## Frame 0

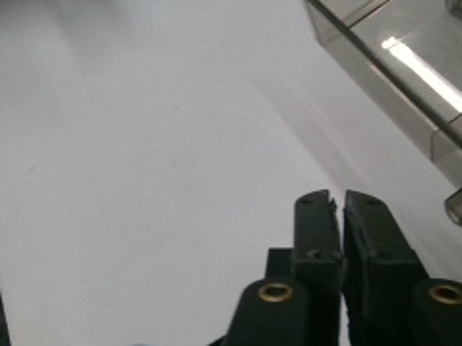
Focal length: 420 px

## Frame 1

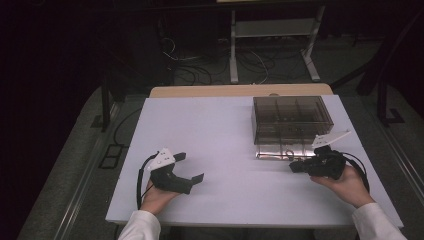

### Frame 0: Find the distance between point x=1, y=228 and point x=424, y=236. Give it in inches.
Approximately 8.4 inches

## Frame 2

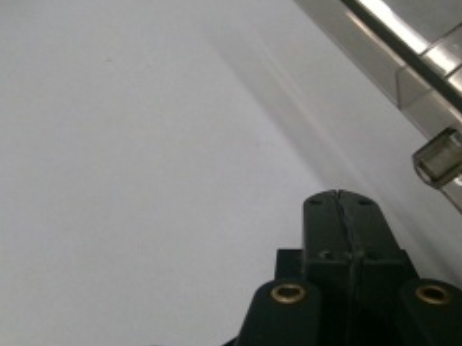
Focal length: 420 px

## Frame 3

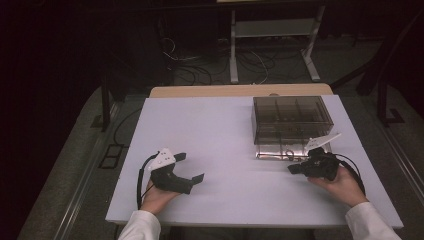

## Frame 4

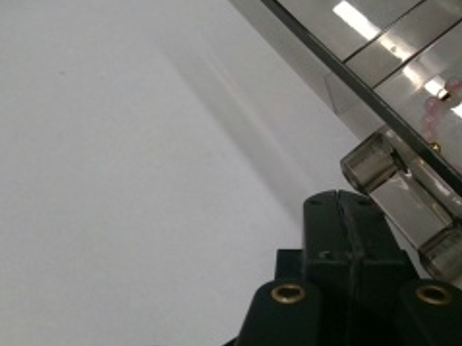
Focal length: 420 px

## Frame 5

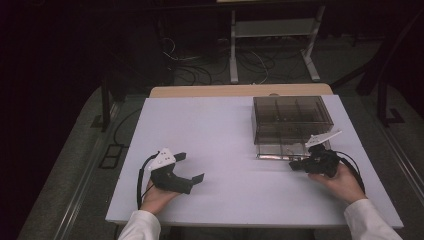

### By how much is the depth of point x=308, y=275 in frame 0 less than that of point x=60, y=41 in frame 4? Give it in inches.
5.8 inches

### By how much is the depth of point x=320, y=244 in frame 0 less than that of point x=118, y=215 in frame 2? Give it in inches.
3.5 inches

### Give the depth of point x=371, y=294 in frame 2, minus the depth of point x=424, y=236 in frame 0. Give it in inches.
-3.3 inches

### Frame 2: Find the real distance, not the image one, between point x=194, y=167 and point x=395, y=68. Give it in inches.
Approximately 3.4 inches

